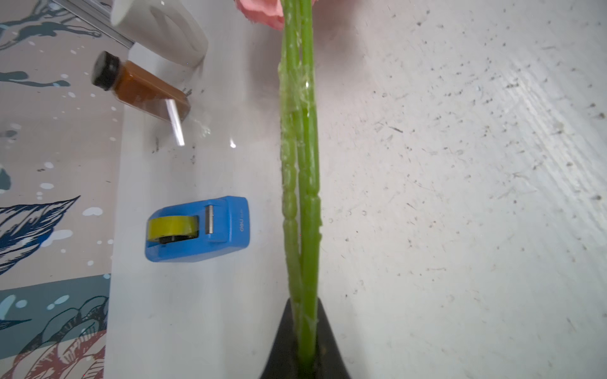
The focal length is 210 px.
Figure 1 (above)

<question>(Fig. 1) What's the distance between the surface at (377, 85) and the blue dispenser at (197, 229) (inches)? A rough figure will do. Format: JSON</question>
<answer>{"answer_in": 9}</answer>
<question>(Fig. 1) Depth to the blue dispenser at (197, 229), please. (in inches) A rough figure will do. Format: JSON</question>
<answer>{"answer_in": 9}</answer>
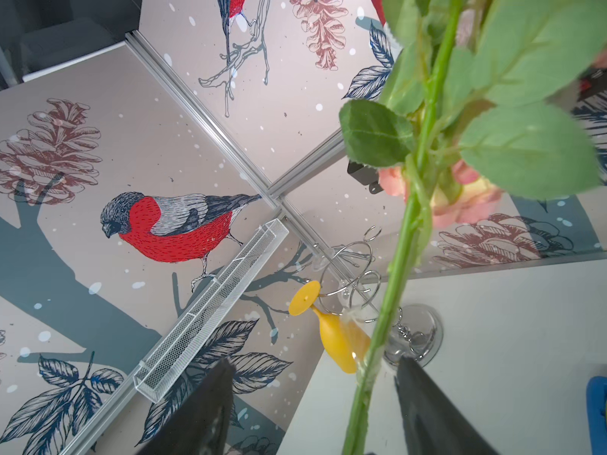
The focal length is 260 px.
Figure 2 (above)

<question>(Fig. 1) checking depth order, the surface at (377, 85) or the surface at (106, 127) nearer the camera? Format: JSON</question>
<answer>{"answer": "surface at (377, 85)"}</answer>
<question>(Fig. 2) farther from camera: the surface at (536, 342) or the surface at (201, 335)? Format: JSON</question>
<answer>{"answer": "surface at (201, 335)"}</answer>
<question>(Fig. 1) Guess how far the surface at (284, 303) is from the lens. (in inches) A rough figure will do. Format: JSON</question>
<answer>{"answer_in": 8}</answer>
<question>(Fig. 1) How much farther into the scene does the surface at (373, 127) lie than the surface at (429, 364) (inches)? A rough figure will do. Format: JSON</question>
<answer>{"answer_in": 2}</answer>
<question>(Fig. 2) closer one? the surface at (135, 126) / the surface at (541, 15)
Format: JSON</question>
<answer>{"answer": "surface at (541, 15)"}</answer>
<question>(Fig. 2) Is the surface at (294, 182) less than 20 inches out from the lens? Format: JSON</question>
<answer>{"answer": false}</answer>
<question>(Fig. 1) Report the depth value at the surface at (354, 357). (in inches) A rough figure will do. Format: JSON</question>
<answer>{"answer_in": 6}</answer>
